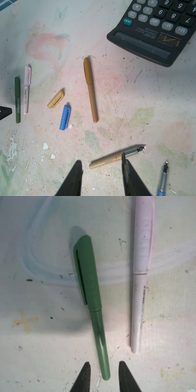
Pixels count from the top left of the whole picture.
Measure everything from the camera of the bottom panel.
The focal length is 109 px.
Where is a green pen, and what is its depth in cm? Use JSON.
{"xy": [92, 305], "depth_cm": 10.2}
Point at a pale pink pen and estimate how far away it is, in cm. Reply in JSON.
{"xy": [141, 281], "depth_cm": 10.1}
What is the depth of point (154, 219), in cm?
9.7
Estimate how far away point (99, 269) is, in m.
0.10
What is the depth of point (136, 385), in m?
0.07
